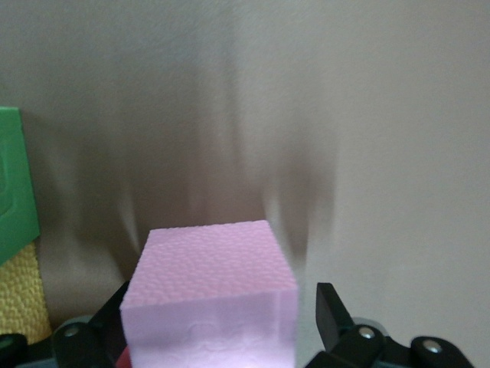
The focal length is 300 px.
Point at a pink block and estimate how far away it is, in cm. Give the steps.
Pixel: (210, 302)
Edges: (126, 294), (297, 294)
Span in pixels = 297 - 126 = 171 px
Real span: about 5.8 cm
Distance = focal length * real span / span in pixels = 300 * 5.8 / 171 = 10.2 cm
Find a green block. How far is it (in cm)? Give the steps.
Pixel: (19, 225)
Edges: (19, 116), (19, 250)
Span in pixels = 250 - 116 = 134 px
Real span: about 5.8 cm
Distance = focal length * real span / span in pixels = 300 * 5.8 / 134 = 13.0 cm
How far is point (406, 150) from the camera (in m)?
0.155
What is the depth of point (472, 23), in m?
0.142
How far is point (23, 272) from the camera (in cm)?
13.4
